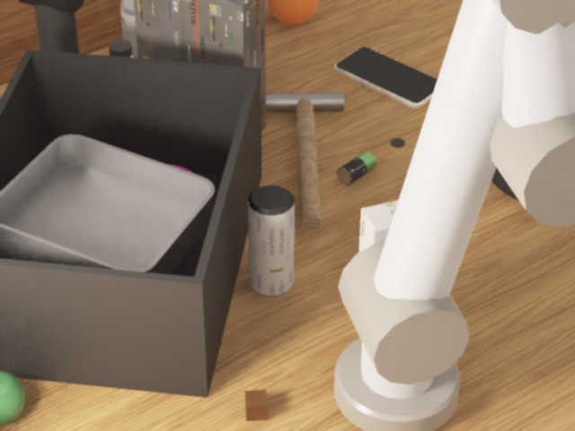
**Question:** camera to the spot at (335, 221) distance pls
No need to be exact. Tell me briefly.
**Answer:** Looks like 1.7 meters.

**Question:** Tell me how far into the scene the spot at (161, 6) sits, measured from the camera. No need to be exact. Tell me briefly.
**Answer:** Somewhere near 1.8 meters.

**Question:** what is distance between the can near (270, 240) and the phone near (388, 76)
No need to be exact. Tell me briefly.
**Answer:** Approximately 0.5 meters.

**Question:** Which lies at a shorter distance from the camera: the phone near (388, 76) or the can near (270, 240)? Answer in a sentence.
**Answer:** The can is closest.

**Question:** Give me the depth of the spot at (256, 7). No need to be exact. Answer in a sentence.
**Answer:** The spot at (256, 7) sits about 1.7 meters away.

